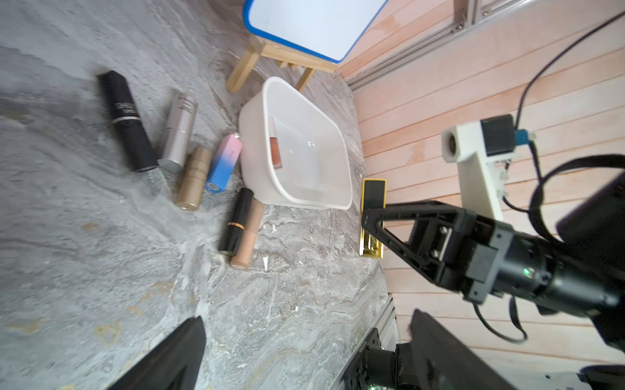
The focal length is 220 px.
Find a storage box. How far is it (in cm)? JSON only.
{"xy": [256, 168], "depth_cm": 26.1}
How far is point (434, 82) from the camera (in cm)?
68.6
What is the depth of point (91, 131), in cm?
17.3
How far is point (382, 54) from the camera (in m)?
0.711
